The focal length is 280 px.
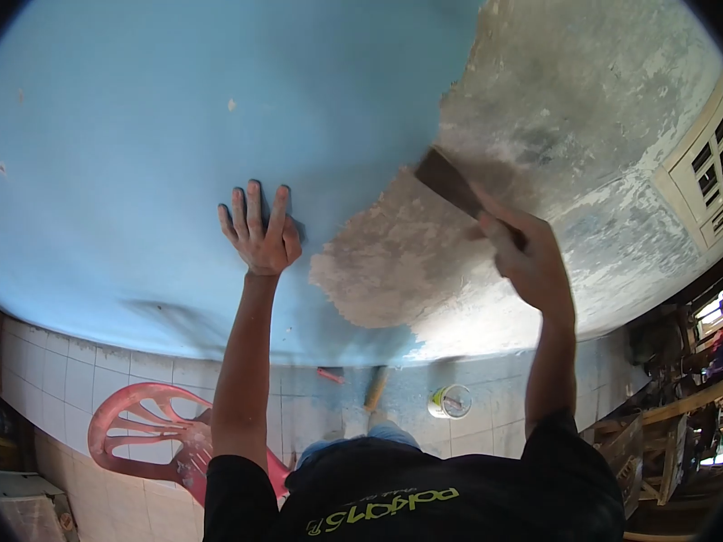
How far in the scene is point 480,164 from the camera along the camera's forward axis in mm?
276

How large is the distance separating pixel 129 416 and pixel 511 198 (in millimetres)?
1814

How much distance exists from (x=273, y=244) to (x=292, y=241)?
2.6 cm

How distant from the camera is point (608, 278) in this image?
2.040 feet

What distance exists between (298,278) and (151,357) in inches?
53.23

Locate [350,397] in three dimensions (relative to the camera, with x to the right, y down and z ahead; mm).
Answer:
(-54, 636, 1296)

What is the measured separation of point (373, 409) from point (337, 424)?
0.647 feet

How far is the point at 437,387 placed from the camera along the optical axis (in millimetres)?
1406

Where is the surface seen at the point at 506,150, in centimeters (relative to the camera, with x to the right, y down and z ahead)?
(16.0, -13.4, 25.6)

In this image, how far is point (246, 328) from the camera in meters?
0.342

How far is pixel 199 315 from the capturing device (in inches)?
26.64

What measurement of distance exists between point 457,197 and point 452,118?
82mm

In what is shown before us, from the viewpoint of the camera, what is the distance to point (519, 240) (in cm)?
23.5

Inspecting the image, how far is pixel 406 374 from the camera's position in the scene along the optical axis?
1404mm

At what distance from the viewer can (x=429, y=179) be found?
0.279 metres

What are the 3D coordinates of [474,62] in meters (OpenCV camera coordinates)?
(0.095, -0.175, 0.170)

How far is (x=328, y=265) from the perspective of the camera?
463 millimetres

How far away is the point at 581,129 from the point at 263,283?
466mm
